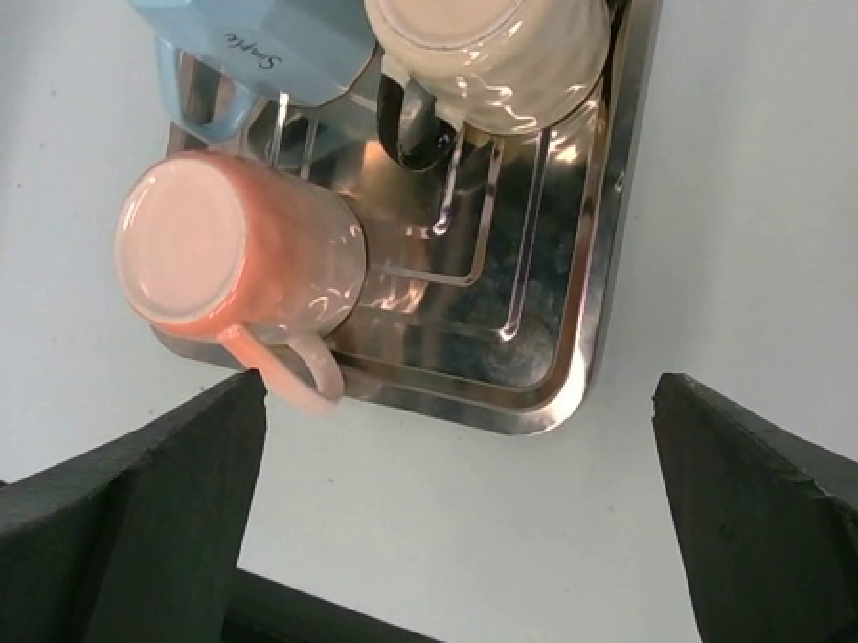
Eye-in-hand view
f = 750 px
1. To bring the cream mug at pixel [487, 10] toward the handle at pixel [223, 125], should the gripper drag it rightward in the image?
No.
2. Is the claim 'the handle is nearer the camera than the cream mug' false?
Yes.
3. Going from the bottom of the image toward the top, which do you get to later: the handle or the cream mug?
The cream mug.
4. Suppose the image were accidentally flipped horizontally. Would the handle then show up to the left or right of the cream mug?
Right.
